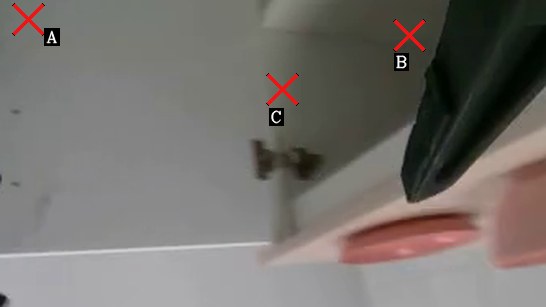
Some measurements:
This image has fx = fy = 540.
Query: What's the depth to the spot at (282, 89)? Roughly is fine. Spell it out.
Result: eight hundred thirty-seven millimetres
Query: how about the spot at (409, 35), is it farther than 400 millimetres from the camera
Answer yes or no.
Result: yes
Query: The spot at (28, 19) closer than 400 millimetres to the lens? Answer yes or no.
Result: no
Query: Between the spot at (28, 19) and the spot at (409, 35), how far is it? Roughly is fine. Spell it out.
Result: six hundred thirty-four millimetres
